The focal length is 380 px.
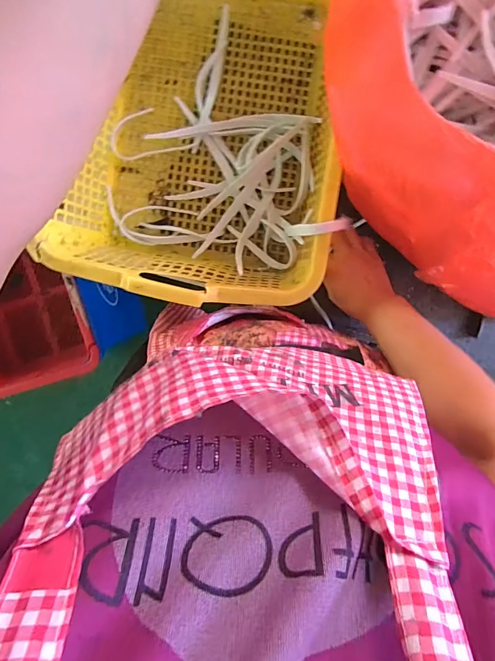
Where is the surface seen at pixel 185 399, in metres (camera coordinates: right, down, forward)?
(-0.030, 0.033, 0.194)

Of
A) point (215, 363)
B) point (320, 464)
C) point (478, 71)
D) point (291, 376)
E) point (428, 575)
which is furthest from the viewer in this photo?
point (478, 71)

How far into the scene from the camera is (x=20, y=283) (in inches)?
34.75

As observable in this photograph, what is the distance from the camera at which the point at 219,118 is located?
53.3 centimetres

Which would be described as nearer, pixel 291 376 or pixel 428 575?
pixel 428 575

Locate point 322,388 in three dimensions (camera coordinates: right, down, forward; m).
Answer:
(0.050, 0.037, 0.250)

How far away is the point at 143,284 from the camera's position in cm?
43.5

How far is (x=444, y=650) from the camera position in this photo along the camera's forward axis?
0.143 metres

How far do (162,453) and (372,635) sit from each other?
0.123m

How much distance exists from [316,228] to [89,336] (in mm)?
578

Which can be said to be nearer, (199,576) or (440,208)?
(199,576)

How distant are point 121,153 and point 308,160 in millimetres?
274

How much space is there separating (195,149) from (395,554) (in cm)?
53.5

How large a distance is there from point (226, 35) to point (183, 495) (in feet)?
1.951

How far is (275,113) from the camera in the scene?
0.526 m

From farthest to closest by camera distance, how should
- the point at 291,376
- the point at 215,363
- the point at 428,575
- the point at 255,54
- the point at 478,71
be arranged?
the point at 255,54, the point at 478,71, the point at 291,376, the point at 215,363, the point at 428,575

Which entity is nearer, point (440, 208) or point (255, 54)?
point (440, 208)

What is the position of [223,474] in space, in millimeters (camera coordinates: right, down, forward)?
(-12, 74, 209)

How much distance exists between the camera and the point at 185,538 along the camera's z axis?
18.5 centimetres

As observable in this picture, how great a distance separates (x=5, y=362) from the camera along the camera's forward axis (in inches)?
34.80

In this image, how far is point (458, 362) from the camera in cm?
37.4

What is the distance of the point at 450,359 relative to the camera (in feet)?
1.238

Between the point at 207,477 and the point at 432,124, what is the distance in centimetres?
28.9
